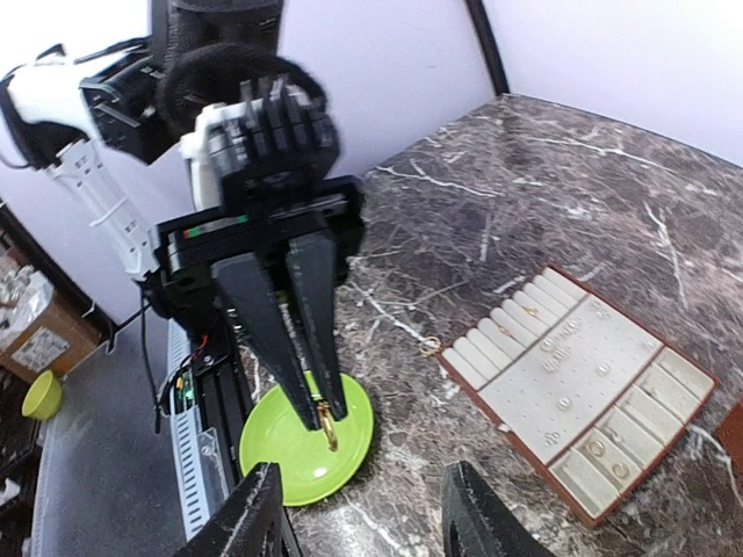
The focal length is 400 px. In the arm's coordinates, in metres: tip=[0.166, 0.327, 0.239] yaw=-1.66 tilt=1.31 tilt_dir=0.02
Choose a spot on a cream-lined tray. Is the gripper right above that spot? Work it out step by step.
Cream-lined tray: pixel (584, 389)
Going straight down, the gripper lands: below the image
Gap right in the image ≈ 0.109 m
Gap up in the image ≈ 0.113 m
Image right, in the arm's axes = (cos(yaw), sin(yaw)) = (cos(-1.66), sin(-1.66)) = (-0.089, -0.996)
Image up, in the arm's axes = (-sin(yaw), cos(yaw)) = (0.996, -0.089)
Move = gap right · image right + gap up · image up = 0.109 · (-0.089, -0.996) + 0.113 · (0.996, -0.089) = (0.103, -0.119) m
Goal = tip + move = (0.166, 0.327) + (0.103, -0.119) = (0.269, 0.208) m
Length of the move = √(0.103² + (-0.119)²) = 0.157 m
Lined up (within 0.02 m)? 0.157 ≥ 0.02, so no
